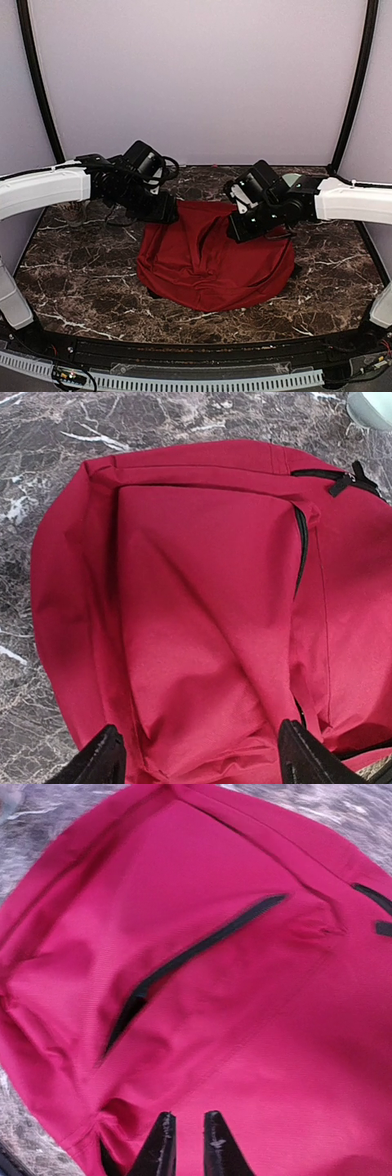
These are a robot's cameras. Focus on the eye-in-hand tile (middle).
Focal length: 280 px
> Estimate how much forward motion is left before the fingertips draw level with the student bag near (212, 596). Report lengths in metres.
0.106 metres in the pointing direction.
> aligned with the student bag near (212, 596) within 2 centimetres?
Yep
